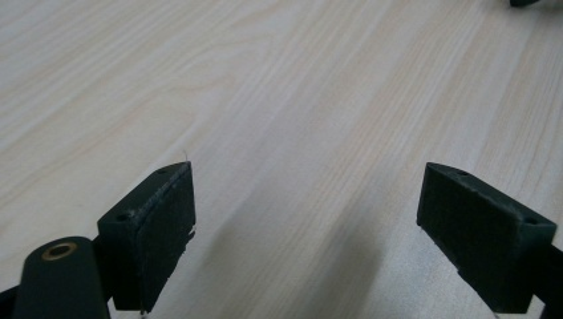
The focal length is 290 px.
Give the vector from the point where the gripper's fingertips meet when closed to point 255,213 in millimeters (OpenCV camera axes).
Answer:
(-21, 16, 11)

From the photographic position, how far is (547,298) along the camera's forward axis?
0.201 ft

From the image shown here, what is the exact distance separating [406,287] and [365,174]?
49 mm

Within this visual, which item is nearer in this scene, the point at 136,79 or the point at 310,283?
the point at 310,283

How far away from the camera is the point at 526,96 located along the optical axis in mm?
156

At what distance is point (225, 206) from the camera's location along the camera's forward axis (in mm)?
125

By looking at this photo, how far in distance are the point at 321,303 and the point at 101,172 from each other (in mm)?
111

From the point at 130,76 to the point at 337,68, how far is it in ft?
0.37

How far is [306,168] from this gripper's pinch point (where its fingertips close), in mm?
21

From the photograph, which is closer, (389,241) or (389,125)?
(389,241)

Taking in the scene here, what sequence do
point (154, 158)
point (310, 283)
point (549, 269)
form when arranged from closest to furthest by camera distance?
point (549, 269) < point (310, 283) < point (154, 158)

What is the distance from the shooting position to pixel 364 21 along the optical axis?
17.8 cm

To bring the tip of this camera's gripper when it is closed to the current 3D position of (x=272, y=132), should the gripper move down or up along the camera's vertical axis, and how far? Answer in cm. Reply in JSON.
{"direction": "up", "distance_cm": 2.1}

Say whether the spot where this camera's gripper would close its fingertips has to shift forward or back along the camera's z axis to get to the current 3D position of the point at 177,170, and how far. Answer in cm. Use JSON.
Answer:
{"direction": "back", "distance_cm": 2.8}

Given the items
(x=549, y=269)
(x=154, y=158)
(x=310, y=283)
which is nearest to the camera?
(x=549, y=269)

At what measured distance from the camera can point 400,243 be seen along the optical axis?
120 millimetres

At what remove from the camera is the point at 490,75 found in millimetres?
162

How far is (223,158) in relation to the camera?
13.5cm

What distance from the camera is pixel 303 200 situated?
128 millimetres

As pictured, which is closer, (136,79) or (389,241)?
(389,241)

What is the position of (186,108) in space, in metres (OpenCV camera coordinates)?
(-0.048, -0.026, 0.146)

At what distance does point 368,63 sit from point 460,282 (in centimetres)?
11.7

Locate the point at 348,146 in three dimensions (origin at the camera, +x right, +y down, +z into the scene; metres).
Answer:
(0.032, -0.006, 0.140)

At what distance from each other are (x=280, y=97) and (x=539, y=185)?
0.426 ft

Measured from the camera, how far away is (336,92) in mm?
154

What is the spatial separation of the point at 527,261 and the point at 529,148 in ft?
0.35

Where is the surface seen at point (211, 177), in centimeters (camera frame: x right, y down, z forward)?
(-3.2, 0.8, 13.1)
